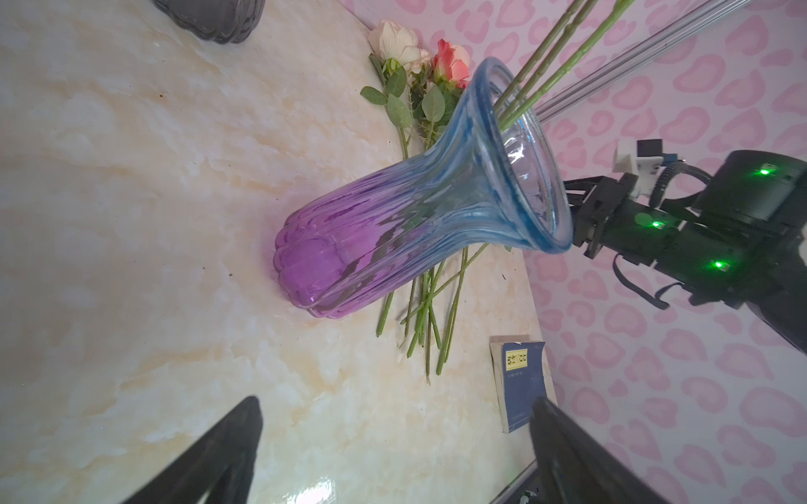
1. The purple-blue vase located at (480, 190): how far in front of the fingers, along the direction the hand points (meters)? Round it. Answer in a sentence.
Moving straight along its axis, the tool tip reaches the level of the purple-blue vase located at (480, 190) after 0.07 m.
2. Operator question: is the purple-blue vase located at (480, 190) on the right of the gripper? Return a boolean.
True
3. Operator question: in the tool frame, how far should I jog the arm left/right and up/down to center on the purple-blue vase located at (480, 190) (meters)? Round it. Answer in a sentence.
The alignment correction needed for the purple-blue vase located at (480, 190) in the gripper's own frame is 0.04 m right and 0.05 m up.
